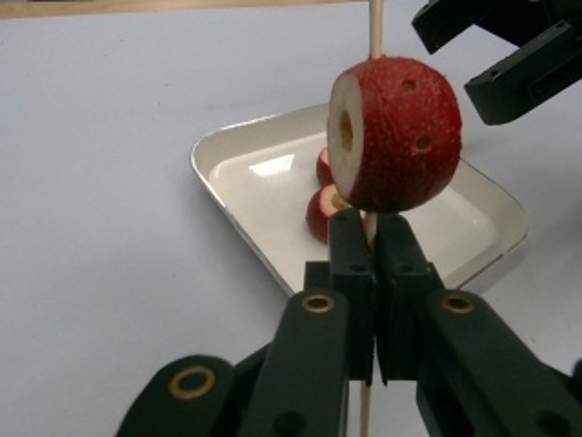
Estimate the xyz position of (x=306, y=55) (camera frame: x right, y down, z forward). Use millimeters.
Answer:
(15, -152, 368)

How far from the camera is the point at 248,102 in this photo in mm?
293

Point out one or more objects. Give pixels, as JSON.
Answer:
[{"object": "thin wooden skewer", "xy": [375, 28]}]

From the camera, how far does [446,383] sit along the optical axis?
0.209 feet

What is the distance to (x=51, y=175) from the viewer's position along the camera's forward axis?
21.6 cm

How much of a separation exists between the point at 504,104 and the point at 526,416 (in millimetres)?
139

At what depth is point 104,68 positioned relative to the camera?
30.1 centimetres

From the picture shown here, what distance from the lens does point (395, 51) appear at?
408 mm

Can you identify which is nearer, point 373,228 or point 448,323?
point 448,323

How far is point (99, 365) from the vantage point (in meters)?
0.149

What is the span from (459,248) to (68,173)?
21.3cm

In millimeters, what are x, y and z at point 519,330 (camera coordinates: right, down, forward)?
(108, 53, 178)

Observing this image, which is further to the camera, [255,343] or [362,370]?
[255,343]

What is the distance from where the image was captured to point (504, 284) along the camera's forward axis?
0.648ft

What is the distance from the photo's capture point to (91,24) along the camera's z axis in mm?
351

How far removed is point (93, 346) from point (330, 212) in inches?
4.37

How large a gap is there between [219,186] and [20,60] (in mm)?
190

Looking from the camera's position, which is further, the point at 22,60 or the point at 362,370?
the point at 22,60
